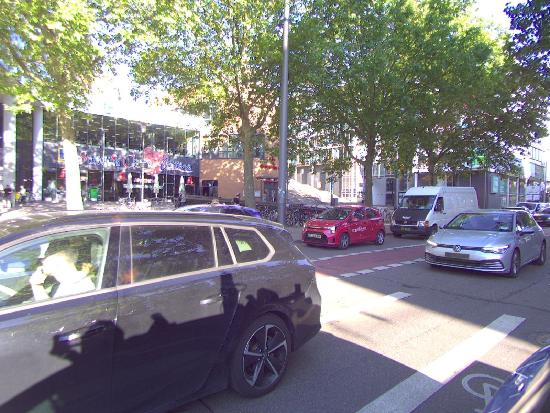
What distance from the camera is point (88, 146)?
3643 cm

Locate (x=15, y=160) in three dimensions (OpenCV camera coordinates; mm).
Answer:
(-24957, -4223, 31027)

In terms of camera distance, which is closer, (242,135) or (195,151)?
(242,135)

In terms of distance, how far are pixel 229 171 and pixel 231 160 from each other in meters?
1.53

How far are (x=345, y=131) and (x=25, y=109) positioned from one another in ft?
66.1

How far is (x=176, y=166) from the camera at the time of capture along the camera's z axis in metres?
43.6

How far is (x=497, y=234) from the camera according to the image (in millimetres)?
7847

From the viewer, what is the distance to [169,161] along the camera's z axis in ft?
141

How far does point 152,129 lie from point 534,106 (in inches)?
1496

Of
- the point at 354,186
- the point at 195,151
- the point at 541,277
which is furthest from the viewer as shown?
the point at 354,186

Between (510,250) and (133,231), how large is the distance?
7892 mm

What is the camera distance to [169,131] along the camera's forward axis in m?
47.7

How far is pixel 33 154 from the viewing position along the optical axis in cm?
3222

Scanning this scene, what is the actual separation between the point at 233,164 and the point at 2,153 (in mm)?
25207

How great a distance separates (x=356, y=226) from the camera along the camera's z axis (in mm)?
12275

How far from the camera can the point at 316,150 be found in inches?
1072

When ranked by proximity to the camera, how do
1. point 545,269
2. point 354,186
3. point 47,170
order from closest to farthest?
point 545,269
point 47,170
point 354,186

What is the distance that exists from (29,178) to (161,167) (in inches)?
557

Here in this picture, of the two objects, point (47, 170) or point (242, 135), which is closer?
point (242, 135)

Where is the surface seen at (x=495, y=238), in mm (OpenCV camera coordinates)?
(4677, 648, 7659)

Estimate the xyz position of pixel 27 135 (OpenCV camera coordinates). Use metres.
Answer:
(-24.97, -6.87, 32.64)

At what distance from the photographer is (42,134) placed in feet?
112

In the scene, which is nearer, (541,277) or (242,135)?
(541,277)
